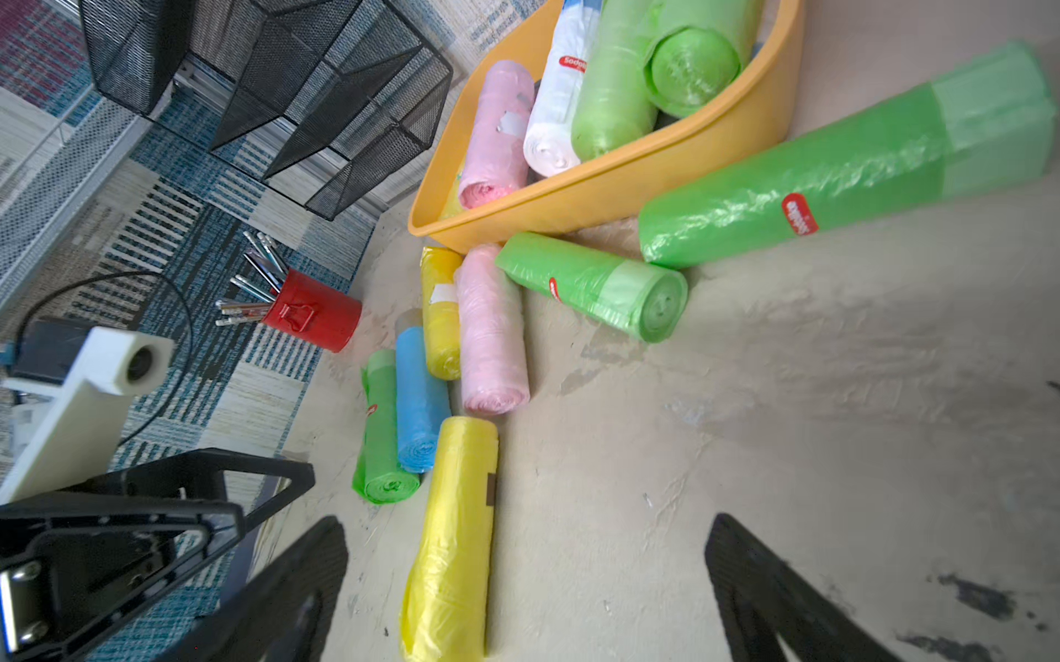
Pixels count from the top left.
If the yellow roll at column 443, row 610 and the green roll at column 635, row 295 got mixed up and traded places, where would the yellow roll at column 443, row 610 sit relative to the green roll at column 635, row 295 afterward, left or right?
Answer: Right
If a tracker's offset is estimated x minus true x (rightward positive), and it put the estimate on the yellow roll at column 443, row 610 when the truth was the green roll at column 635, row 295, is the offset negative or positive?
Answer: Negative
